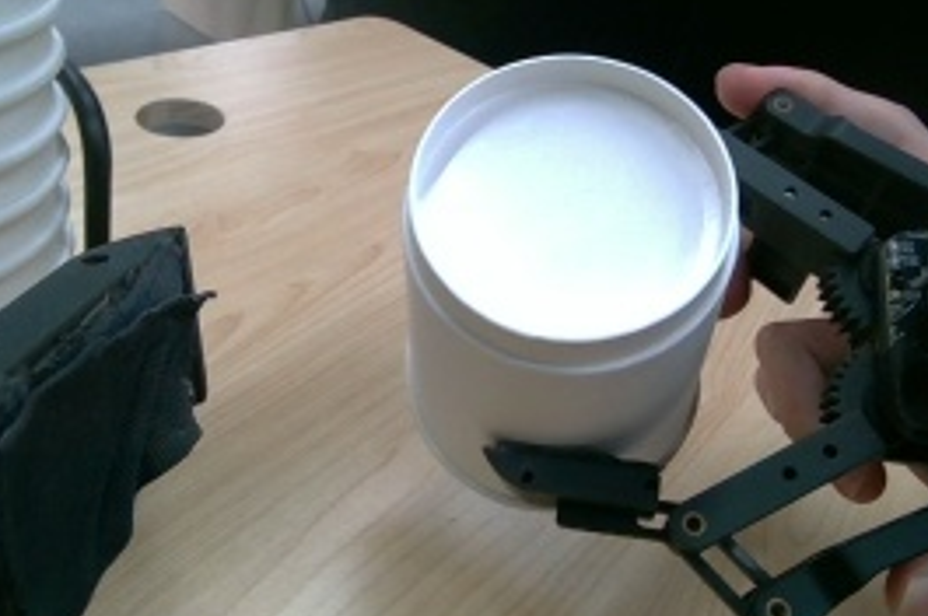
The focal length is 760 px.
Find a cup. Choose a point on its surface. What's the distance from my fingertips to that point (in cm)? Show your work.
Where the fingertips would meet: at (560, 254), depth ~ 11.2 cm
Cup: at (572, 225), depth ~ 14.1 cm
Forward = object depth - fingertip depth = 14.1 - 11.2 = 2.9 cm
Right of the fingertips ~ 0.5 cm
Down from the fingertips ~ -0.5 cm
Straight-line distance = sqrt(forward**2 + right**2 + down**2) = sqrt(2.9**2 + 0.5**2 + (-0.5)**2) = 3.0 cm
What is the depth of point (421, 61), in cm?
59.9
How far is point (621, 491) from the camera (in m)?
0.162
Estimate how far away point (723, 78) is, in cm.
20.8
